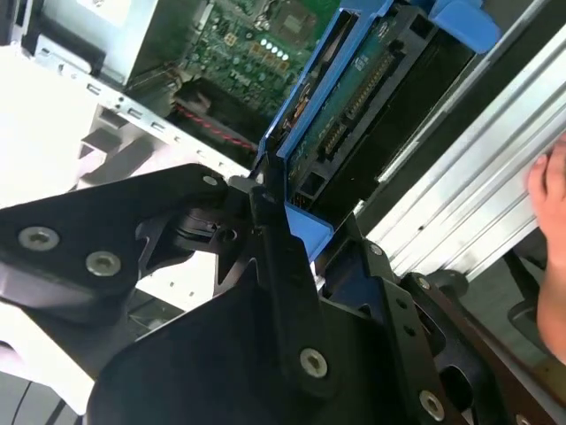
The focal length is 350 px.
### Next: depth of the spot at pixel (507, 199) minus depth of the spot at pixel (200, 93).
About 15.3cm

### Can you tell how far the spot at pixel (547, 58) is from the camera?
About 40.7cm

### How much further away from here is the spot at pixel (128, 113) than the spot at pixel (149, 349)?
About 23.8cm

